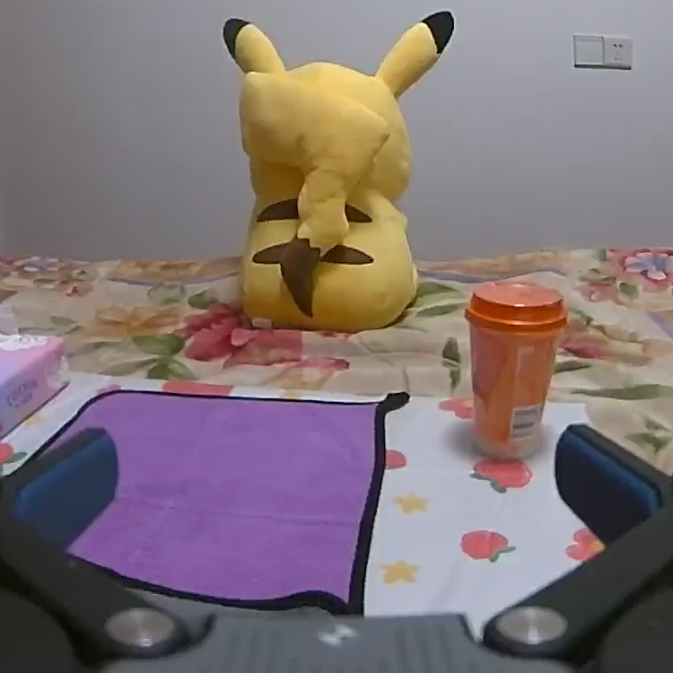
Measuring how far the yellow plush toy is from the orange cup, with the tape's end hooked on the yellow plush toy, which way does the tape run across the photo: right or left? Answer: right
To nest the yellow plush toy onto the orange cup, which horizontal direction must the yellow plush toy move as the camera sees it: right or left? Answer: right
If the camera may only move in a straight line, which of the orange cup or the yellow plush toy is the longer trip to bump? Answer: the yellow plush toy
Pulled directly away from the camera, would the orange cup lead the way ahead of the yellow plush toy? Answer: no
